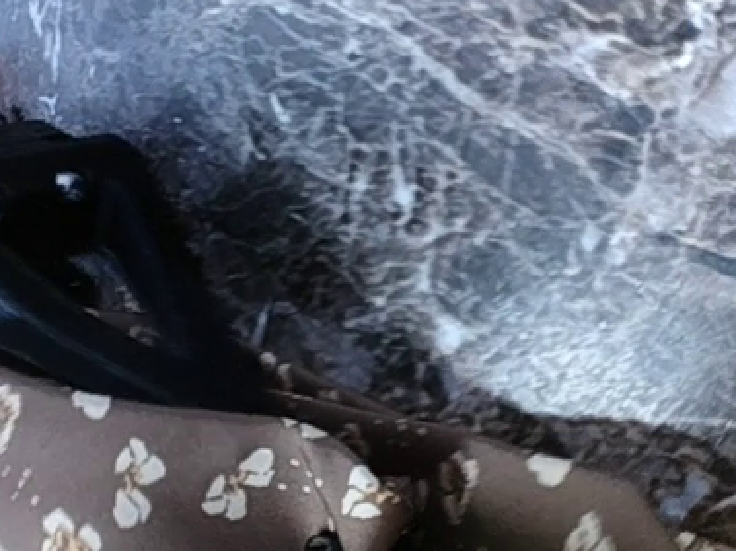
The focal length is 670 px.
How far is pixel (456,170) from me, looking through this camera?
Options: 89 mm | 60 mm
89 mm
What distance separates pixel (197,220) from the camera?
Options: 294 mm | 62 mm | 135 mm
135 mm
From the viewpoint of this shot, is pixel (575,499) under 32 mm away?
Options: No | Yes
No
